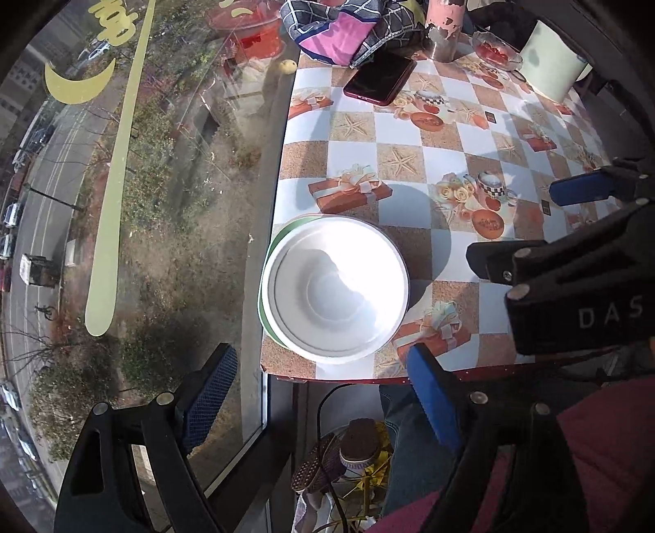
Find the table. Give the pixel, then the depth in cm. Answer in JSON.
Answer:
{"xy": [483, 135], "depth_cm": 26.4}

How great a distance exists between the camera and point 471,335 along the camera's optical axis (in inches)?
9.35

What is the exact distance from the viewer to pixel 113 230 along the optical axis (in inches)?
5.99

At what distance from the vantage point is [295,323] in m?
0.237

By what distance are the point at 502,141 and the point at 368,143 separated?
0.690 ft

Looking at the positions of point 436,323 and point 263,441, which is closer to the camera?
point 436,323

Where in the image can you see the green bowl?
(268, 254)

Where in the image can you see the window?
[135, 197]

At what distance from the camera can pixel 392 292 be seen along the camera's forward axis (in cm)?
21.1

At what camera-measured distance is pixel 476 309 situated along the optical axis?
24.1 cm

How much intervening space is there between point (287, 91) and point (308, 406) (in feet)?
3.438

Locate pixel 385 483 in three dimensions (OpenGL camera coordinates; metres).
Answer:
(0.189, -0.615, -0.561)

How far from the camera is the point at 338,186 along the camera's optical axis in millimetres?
274

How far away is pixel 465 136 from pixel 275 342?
1.186ft

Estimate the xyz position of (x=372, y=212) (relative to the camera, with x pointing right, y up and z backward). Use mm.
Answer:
(55, 73, -267)

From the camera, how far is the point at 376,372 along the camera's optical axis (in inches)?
9.65

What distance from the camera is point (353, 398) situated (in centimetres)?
69.6

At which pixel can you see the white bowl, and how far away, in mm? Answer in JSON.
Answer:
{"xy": [336, 289], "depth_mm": 250}

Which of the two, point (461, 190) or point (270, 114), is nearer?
point (461, 190)

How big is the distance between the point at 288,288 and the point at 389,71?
360 millimetres

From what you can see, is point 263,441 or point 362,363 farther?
point 263,441
